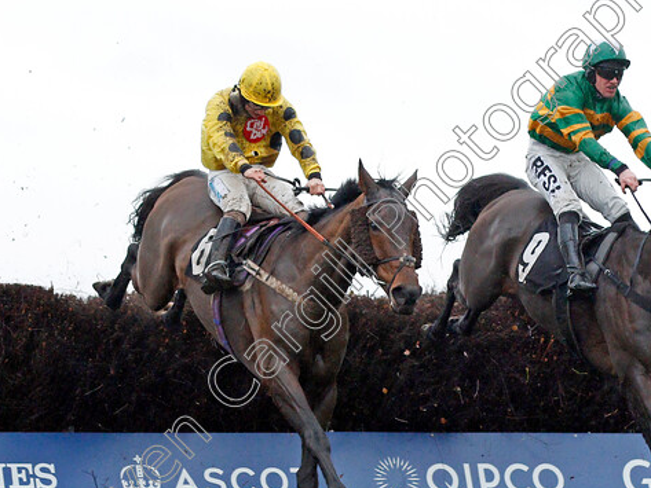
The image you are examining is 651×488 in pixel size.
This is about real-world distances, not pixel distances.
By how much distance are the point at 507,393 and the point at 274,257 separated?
2.85 meters

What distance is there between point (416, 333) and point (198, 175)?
195 cm

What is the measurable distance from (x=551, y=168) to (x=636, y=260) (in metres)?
1.65

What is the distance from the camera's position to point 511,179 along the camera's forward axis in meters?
17.0

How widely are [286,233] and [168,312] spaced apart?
1.76 metres

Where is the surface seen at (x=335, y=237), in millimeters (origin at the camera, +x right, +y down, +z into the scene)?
(49, -35, 12504)

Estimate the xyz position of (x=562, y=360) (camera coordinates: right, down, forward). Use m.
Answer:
(1.50, 0.74, 15.63)

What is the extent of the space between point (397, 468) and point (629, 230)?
6.42 ft

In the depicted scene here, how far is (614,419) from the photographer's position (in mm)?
16007

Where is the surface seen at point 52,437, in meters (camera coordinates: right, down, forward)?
(-1.55, 1.10, 13.92)

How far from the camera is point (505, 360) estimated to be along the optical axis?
51.0 feet

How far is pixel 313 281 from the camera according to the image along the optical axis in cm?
1253

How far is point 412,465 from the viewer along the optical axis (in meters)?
14.6

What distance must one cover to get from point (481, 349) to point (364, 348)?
2.52 feet

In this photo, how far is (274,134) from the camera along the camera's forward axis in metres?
14.8

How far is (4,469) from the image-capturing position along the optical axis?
13699mm

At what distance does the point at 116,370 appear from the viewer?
1471cm

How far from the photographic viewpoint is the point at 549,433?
15.0m
